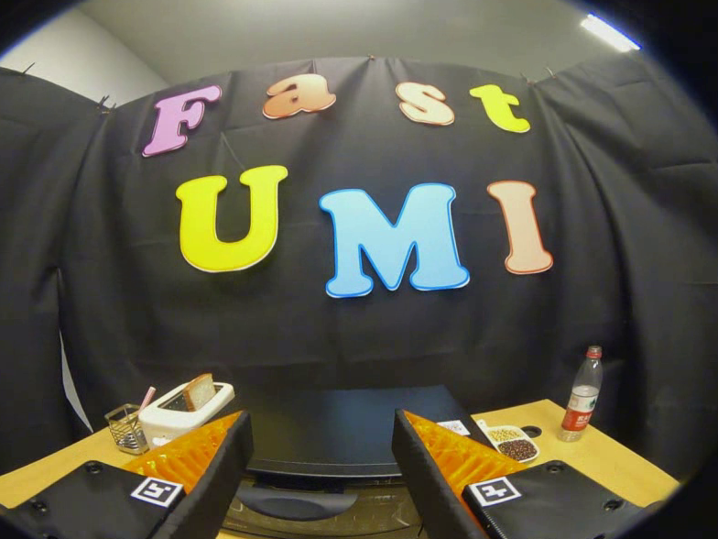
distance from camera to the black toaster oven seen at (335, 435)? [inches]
10.7 in or so.
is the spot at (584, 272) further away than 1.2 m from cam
No
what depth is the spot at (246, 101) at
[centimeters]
81.5 cm, roughly.
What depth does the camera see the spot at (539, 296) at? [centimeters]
73.2 cm, roughly.
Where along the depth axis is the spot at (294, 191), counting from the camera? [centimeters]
Maybe 75.0 cm.
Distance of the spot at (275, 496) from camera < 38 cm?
Yes
